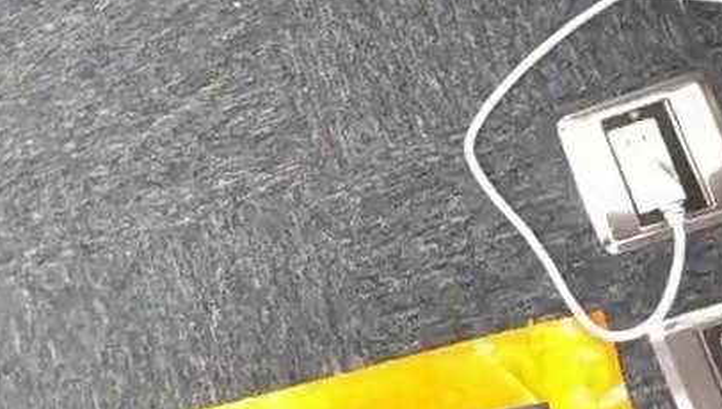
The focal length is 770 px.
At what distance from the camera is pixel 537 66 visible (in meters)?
0.633

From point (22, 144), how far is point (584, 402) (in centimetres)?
55.3

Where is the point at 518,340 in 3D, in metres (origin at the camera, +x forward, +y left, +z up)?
(0.618, -0.121, -0.107)

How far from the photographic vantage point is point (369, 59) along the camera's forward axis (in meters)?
0.660

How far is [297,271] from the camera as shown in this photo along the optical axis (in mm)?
656

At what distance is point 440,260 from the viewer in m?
0.635

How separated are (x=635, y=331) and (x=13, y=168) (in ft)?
1.877

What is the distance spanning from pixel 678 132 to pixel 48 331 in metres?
0.569

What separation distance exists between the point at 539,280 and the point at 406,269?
10.5 cm

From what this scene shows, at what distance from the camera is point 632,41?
0.620 meters

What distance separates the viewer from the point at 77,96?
0.709 m

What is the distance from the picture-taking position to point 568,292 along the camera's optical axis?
614 mm

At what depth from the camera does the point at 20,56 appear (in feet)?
2.375

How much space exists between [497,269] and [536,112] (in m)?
0.130

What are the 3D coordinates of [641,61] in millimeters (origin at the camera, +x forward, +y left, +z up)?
(618, -216, 112)

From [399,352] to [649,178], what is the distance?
0.238m

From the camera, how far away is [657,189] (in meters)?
0.606

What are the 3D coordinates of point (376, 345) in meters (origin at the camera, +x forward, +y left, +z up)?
(0.639, -0.011, -0.117)
